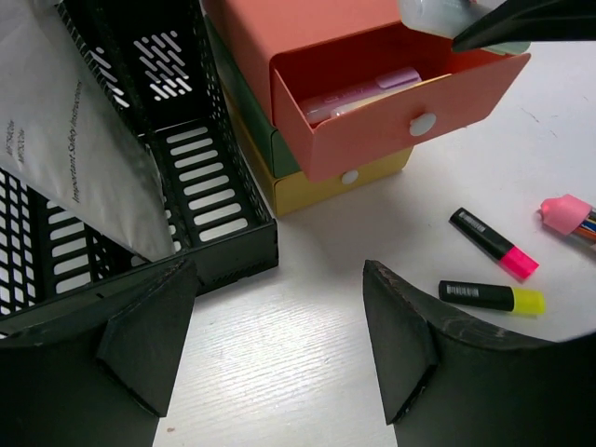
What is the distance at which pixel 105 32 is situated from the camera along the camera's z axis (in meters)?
0.36

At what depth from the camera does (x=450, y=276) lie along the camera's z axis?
1.345 ft

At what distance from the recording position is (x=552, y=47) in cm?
62.7

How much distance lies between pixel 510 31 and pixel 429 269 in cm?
26.9

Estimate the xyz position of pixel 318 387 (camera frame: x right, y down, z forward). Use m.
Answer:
(0.026, 0.155, 0.350)

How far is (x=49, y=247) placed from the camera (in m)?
0.42

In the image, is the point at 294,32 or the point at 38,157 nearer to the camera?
the point at 38,157

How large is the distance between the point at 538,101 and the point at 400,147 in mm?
408

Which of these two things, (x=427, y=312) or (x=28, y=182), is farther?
(x=28, y=182)

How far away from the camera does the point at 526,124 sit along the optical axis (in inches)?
20.97

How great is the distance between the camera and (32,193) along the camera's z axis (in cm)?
45.0

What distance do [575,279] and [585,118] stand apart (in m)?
0.28

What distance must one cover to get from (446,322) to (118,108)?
421 mm

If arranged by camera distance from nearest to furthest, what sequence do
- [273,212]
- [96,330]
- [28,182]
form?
1. [96,330]
2. [28,182]
3. [273,212]

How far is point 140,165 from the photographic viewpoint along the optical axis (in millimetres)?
422

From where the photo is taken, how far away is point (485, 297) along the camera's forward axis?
382mm

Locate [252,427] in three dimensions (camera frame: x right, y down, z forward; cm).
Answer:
(-3.5, 18.4, 33.2)

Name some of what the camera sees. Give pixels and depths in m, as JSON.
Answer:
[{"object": "yellow marker", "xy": [489, 296], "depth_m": 0.382}, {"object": "paper", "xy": [75, 150], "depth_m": 0.287}, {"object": "pale pink pen", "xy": [363, 93], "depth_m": 0.317}, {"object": "pink marker", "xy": [494, 244], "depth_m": 0.414}]
